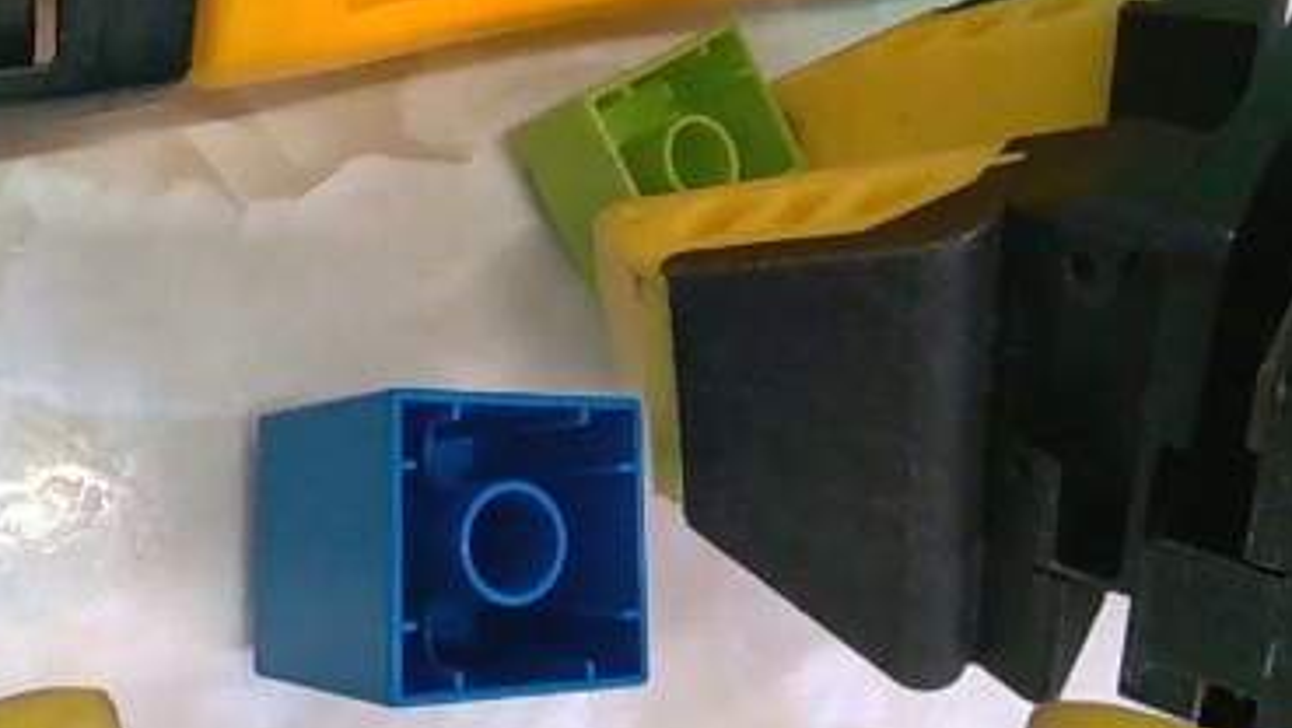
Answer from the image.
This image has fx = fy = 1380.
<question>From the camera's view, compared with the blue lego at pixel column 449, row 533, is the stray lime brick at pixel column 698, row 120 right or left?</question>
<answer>Right.</answer>
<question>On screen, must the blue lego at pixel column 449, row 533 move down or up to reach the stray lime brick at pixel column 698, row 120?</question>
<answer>Up.</answer>
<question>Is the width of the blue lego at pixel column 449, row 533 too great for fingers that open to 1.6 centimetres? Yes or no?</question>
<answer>Yes.</answer>
